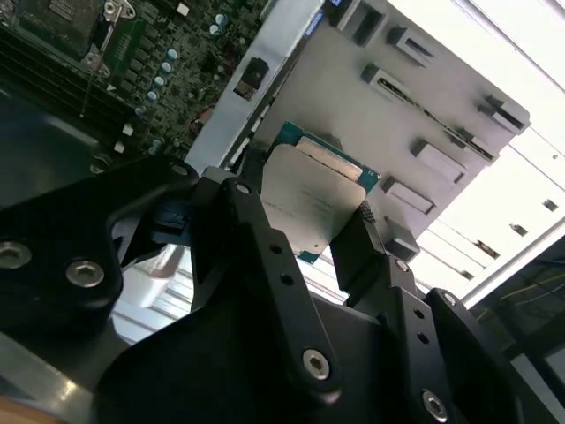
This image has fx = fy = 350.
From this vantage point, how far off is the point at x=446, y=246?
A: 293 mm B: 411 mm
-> B: 411 mm
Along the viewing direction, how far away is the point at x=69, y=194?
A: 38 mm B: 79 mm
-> B: 79 mm
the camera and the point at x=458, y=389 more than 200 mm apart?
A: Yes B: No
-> B: No
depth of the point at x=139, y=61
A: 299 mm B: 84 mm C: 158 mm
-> A: 299 mm
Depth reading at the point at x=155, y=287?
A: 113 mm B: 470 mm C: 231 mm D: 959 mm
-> C: 231 mm
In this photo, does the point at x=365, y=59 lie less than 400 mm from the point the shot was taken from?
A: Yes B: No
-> A: Yes
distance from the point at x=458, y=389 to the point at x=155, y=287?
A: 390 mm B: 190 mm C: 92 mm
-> B: 190 mm
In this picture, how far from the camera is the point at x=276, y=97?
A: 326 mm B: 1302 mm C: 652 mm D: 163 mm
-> A: 326 mm
